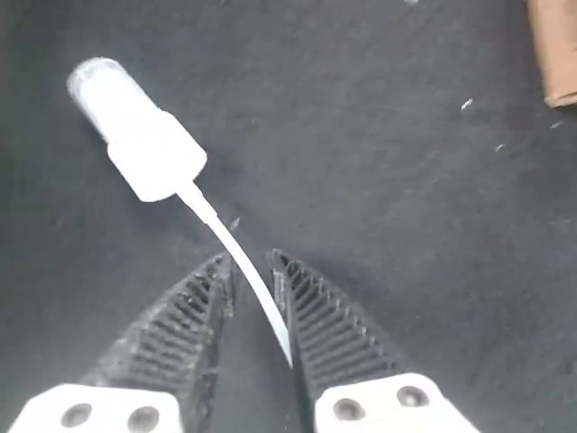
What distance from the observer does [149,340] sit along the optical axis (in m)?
0.09

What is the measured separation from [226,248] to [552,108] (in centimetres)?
13.3

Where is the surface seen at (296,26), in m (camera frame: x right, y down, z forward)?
(0.005, -0.067, 0.148)

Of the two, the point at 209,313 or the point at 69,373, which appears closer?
the point at 209,313

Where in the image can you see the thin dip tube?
(236, 255)

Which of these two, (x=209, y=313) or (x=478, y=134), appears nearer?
(x=209, y=313)

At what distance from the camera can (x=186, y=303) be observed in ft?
0.34

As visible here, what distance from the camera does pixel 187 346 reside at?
92 millimetres

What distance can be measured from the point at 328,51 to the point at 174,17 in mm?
56

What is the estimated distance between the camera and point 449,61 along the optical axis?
0.15 meters

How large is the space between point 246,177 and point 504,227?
10.0 cm

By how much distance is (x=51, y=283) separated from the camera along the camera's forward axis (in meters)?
0.15

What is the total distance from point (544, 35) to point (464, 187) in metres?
0.06

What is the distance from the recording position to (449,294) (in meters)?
0.16

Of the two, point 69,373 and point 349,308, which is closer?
point 349,308

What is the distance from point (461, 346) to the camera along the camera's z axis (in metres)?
0.16

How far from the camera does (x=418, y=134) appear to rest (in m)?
0.15

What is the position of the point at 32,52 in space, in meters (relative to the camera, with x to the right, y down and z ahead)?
(-0.088, -0.056, 0.143)
